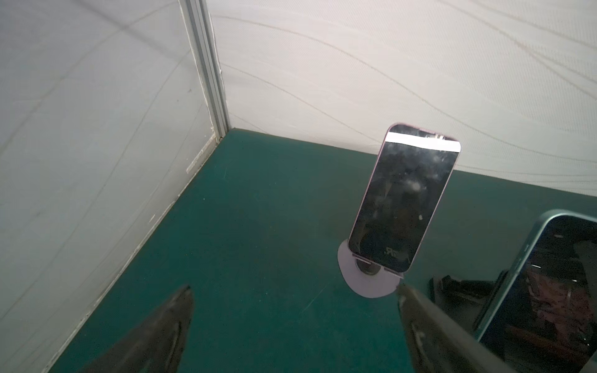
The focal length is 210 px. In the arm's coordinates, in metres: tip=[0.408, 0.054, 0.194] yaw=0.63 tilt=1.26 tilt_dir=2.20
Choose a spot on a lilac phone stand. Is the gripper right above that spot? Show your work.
Lilac phone stand: at (376, 285)
Spot straight below the gripper: (288, 361)
Error right in the picture: about 0.116 m
Error up in the picture: about 0.073 m
Picture right, in the arm's axes = (cos(yaw), sin(yaw)) = (cos(0.63), sin(0.63)) = (0.808, 0.589)
Picture up, in the arm's axes = (-sin(yaw), cos(yaw)) = (-0.589, 0.808)
Move = error right * picture right + error up * picture up = 0.116 * (0.808, 0.589) + 0.073 * (-0.589, 0.808) = (0.051, 0.127) m
New position = tip + move = (0.408, 0.054) + (0.051, 0.127) = (0.459, 0.181) m
Distance to move = sqrt(0.051^2 + 0.127^2) = 0.137 m
Lined up (within 0.02 m)? 0.137 >= 0.02, so no
